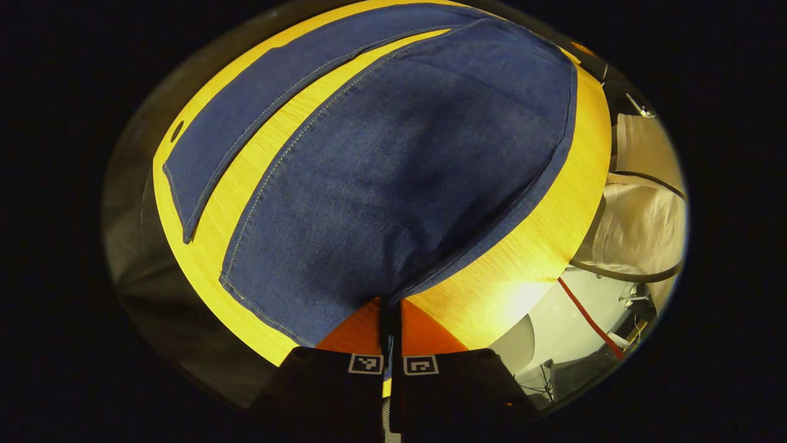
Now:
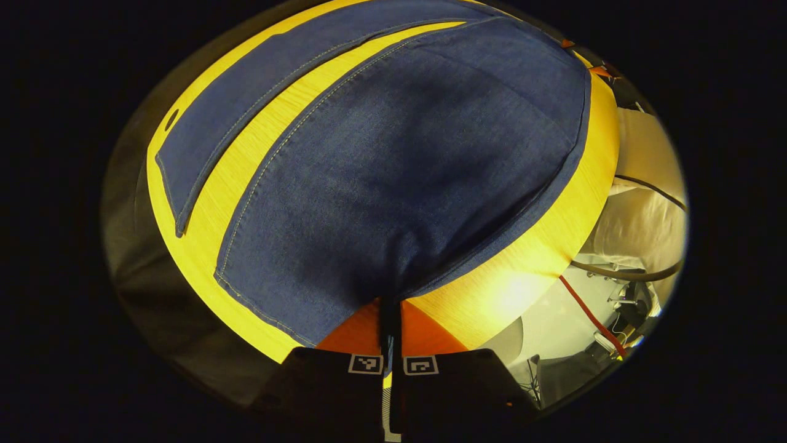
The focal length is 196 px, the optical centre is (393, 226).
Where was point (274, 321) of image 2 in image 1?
[276, 324]
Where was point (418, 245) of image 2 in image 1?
[414, 241]
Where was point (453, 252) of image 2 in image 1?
[449, 247]
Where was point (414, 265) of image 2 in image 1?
[411, 261]
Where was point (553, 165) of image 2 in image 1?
[542, 157]
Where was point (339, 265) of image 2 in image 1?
[339, 264]
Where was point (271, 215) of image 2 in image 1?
[275, 218]
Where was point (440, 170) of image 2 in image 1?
[431, 169]
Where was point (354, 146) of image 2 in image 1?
[351, 151]
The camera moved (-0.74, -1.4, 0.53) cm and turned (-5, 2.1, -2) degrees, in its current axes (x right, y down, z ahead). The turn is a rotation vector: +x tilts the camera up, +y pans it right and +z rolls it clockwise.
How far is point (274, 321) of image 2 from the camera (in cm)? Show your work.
In image 1: (276, 324)
Lens distortion: too large to triangulate
Estimated depth ~ 14.8 cm
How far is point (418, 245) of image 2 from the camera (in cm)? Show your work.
In image 1: (414, 241)
Lens distortion: small
With the camera's turn undone = (414, 241) rotated by (5, -2.1, 2) degrees = (406, 224)
Parallax in y = 224 - 245 = -21 px
Pixels from centre = 224 - 226 = -2 px
Depth = (focal length * move down - pixels from centre * move ahead) / parallax = (196 * (-1.4) - (-2) * 0.53) / (-21) = (-274.4 - (-1.06)) / (-21) = -273.34 / (-21) = 13.0 cm
